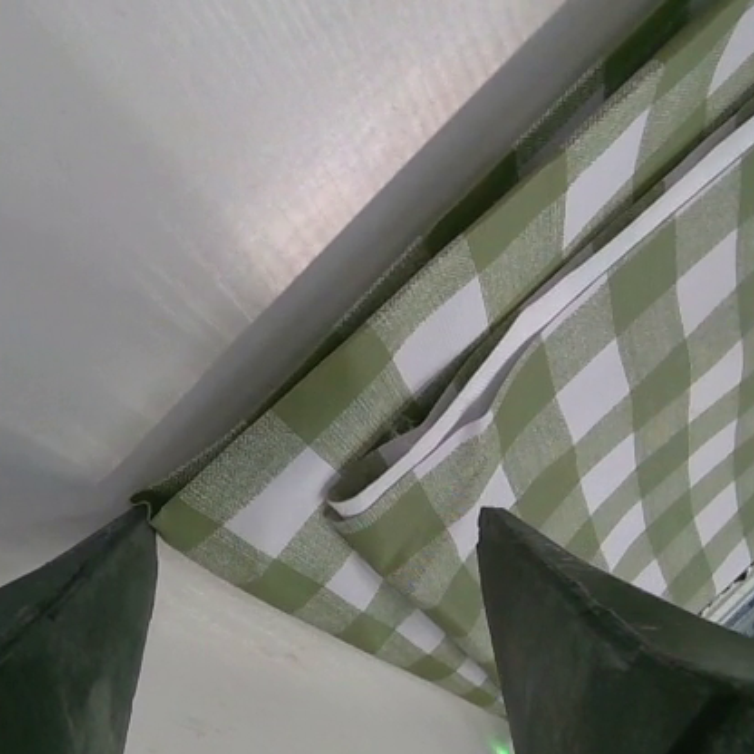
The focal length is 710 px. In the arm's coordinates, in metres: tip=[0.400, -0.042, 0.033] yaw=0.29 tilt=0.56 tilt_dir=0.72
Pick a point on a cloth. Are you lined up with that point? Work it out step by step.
Cloth: at (251, 517)
Spot straight below the gripper: (286, 487)
Error right in the picture ≈ -0.010 m
Error up in the picture ≈ -0.004 m
Picture right, in the arm's axes = (cos(yaw), sin(yaw)) = (cos(0.29), sin(0.29)) = (0.958, 0.286)
Picture up, in the arm's axes = (-sin(yaw), cos(yaw)) = (-0.286, 0.958)
Move = error right * picture right + error up * picture up = -0.010 * (0.958, 0.286) + (-0.004) * (-0.286, 0.958) = (-0.008, -0.007) m
Target = tip + move = (0.400, -0.042) + (-0.008, -0.007) = (0.392, -0.049) m
Length of the move = sqrt((-0.008)^2 + (-0.007)^2) = 0.011 m
Lined up (within 0.02 m)? 0.011 < 0.02, so yes
